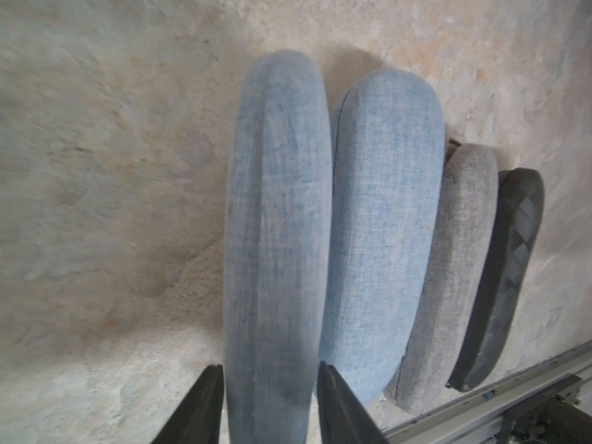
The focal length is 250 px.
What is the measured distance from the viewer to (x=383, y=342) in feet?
0.40

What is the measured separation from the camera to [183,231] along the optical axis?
0.335 feet

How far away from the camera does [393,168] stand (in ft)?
0.34

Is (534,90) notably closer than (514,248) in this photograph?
No

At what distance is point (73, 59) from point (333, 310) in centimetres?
12.5

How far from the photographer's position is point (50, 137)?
0.250 ft

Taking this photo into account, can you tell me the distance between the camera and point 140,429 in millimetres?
106

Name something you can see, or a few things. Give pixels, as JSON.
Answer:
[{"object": "outer blue case", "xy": [277, 230]}]

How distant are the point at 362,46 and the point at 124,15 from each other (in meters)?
0.10

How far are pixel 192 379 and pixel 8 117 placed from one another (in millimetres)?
120

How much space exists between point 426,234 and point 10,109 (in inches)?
6.41

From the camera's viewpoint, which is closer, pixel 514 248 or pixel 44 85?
pixel 44 85

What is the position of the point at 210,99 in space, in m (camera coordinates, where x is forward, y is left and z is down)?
(0.099, 0.035, -0.046)

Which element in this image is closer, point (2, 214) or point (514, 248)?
point (2, 214)

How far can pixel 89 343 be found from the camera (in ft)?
0.30

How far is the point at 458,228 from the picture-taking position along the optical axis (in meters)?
0.14

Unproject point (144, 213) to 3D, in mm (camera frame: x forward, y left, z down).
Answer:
(94, 61, -3)

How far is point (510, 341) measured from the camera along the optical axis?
0.29 m
